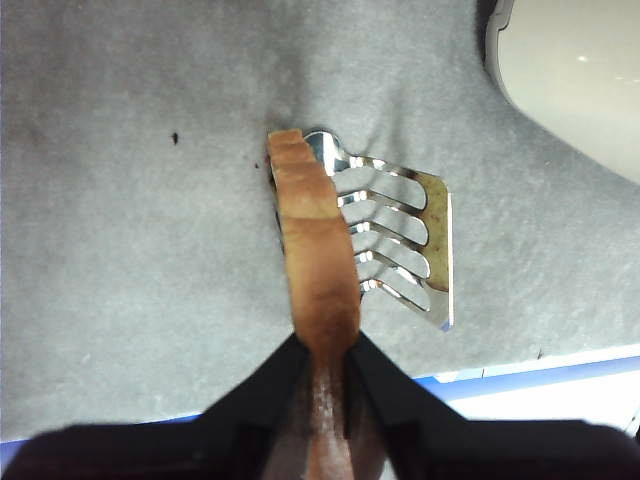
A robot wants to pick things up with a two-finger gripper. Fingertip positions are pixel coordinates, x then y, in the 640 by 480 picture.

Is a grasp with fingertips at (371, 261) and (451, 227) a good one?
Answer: Yes

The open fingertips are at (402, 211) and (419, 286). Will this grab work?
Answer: No

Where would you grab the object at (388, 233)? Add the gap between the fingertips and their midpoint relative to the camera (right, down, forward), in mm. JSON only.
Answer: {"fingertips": [[360, 216], [456, 195]], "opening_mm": 55, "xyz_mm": [41, -17, 223]}

